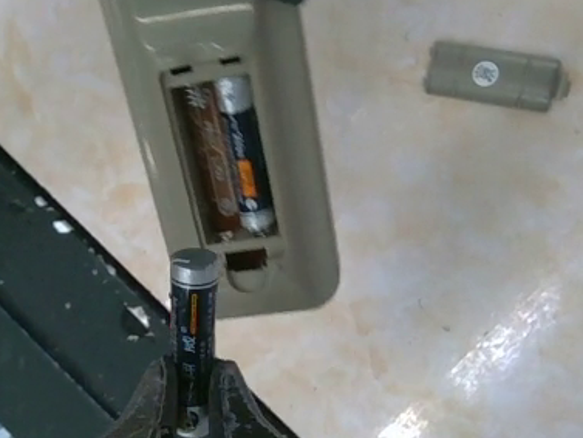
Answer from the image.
What's the distance to the point at (528, 410) from the camera position? Report lengths in millimeters. Roughly is fine. Format: JSON

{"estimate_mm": 331}

Camera distance of the grey battery cover at (495, 75)? Report lengths in millimeters. Roughly is fine. Format: JSON

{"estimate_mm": 321}

Which lies at the greater depth: the remote at (225, 42) or the point at (419, 23)? Format: JSON

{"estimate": "point at (419, 23)"}

Can you tell how far the point at (470, 161) is from the camera? Report lengths in millimeters. Roughly is fine. Format: JSON

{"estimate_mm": 326}

Find the depth of the point at (141, 276). Report lengths in millimeters. Roughly is fine. Format: JSON

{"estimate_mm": 348}

What's the depth of the point at (153, 262) in this frame? Report lengths in millimeters. Roughly is fine. Format: JSON

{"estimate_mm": 347}

distance from the point at (419, 23) to the grey battery cover at (495, 75)? Report lengths in millimeters. Roughly is fine. Format: JSON

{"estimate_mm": 41}

What is the Euclidean distance between the point at (153, 262) and the point at (528, 410)? Report lengths in millimeters. Roughly is fine. Format: JSON

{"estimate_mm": 200}

